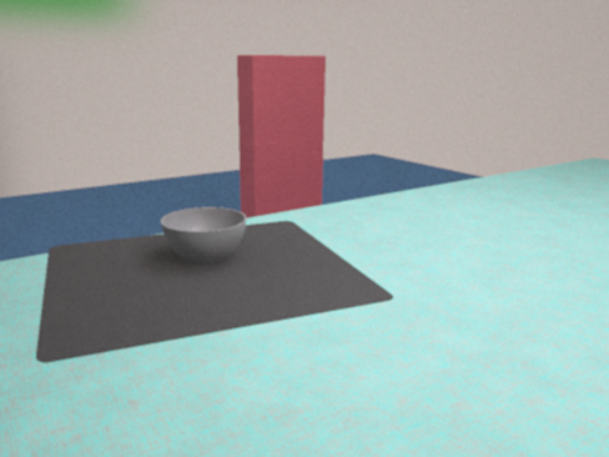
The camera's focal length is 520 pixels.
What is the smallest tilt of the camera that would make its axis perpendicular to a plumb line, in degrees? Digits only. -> 18
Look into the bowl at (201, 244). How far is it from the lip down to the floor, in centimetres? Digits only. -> 6.0
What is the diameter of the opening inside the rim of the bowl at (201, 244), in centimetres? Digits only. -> 12.4
